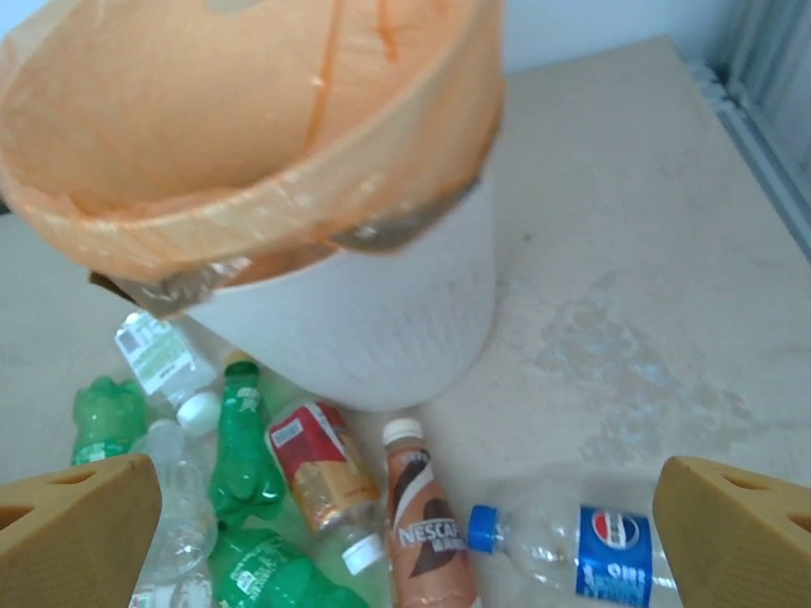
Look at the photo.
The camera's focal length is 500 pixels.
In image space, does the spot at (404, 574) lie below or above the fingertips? In the photo, the spot at (404, 574) is below the fingertips.
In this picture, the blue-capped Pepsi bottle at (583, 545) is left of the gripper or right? The answer is right.
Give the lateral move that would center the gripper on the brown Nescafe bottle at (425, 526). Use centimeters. That's 1.3 cm right.
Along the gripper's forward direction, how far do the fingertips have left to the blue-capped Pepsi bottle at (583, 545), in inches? 5.4 in.
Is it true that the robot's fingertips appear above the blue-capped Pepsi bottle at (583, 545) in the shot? Yes.
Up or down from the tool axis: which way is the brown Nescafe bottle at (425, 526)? You'd move down.
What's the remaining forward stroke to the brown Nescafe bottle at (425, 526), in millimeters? Looks like 165 mm.
